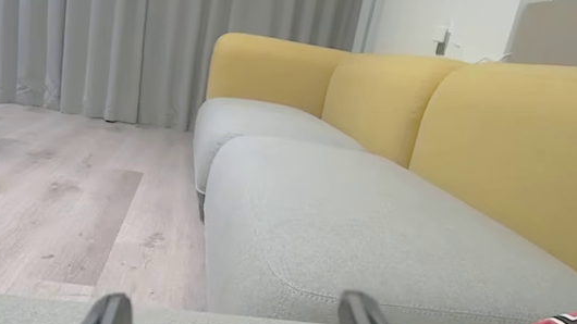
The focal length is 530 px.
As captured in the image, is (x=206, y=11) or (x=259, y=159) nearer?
(x=259, y=159)

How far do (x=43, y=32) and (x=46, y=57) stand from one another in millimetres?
152

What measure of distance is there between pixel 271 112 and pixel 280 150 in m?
0.965

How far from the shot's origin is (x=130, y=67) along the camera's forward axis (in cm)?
360.4

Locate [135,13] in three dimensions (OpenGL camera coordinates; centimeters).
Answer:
(-98.5, 94.1, -356.1)

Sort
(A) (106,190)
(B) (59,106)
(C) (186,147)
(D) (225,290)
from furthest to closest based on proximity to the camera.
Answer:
(B) (59,106)
(C) (186,147)
(A) (106,190)
(D) (225,290)

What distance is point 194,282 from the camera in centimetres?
134.9

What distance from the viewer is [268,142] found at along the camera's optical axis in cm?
149.2

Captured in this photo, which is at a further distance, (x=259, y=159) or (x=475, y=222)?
(x=259, y=159)

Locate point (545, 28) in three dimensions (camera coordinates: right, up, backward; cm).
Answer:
(77.4, 39.2, -179.0)

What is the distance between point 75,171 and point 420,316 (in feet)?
6.186

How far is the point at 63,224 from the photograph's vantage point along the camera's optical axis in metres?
1.562

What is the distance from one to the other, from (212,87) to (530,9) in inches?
61.79

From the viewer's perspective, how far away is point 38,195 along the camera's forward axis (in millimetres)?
1786

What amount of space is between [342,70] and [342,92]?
178mm

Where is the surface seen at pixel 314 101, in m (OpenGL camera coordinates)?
(0.126, 0.301, -2.911)

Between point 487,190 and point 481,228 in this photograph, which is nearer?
point 481,228

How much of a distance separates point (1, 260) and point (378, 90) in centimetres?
148.2

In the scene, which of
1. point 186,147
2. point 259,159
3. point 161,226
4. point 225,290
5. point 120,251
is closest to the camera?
point 225,290

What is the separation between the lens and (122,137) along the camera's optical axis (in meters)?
3.100

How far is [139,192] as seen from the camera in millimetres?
2052

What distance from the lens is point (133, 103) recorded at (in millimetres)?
3647

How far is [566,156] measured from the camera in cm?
107.3
